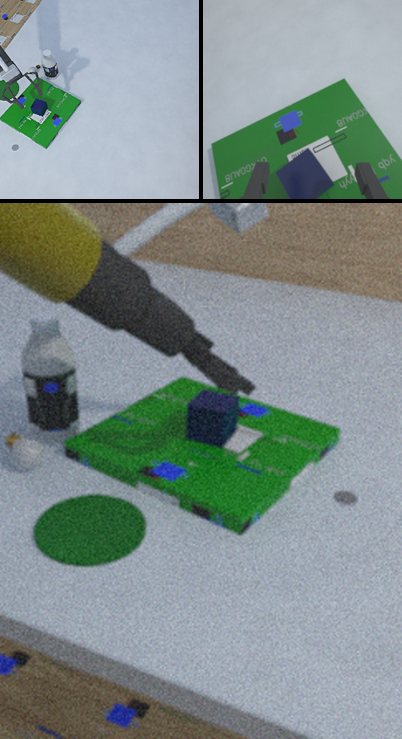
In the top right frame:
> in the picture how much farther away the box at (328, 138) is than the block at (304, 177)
5.5 centimetres.
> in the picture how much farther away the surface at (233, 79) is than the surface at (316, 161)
15.4 centimetres.
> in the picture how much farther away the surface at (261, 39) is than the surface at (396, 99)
11.0 centimetres.
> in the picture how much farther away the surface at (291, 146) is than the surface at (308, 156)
5.2 centimetres.
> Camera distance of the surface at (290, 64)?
32.8 centimetres.
